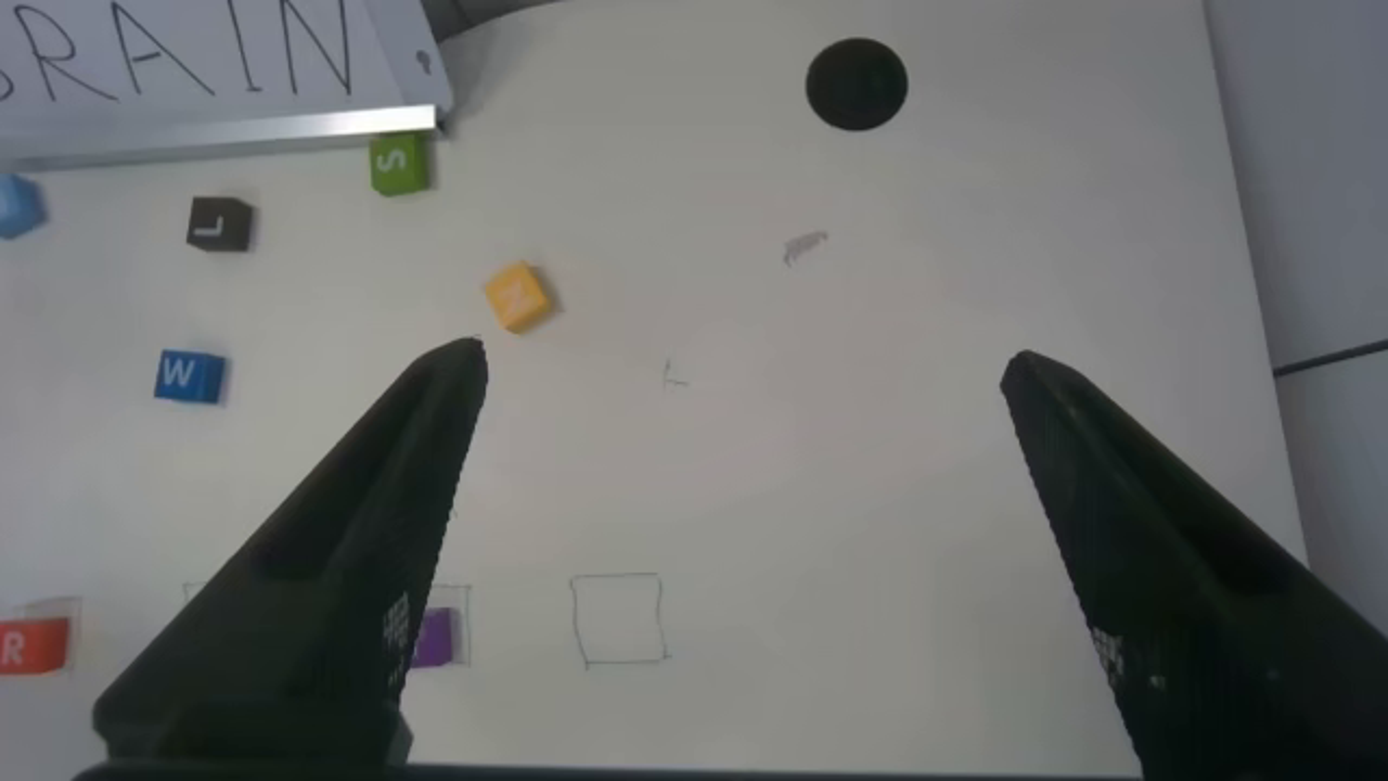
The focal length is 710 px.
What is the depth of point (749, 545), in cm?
38.6
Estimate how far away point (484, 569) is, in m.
0.397
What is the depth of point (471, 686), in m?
0.390
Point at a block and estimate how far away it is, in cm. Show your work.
Location: (220, 220)
Edge pixels: (189, 224), (250, 224)
Span in pixels = 250 - 189 = 61 px
True span: about 3.5 cm
Depth = focal length * true span / span in pixels = 710 * 3.5 / 61 = 40.7 cm
